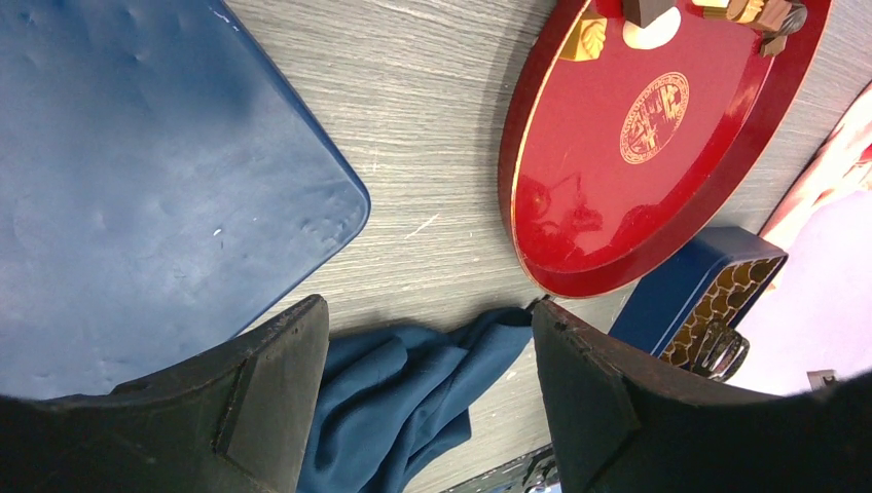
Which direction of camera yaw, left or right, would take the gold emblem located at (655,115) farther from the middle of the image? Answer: Left
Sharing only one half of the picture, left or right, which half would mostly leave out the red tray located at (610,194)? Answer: Left
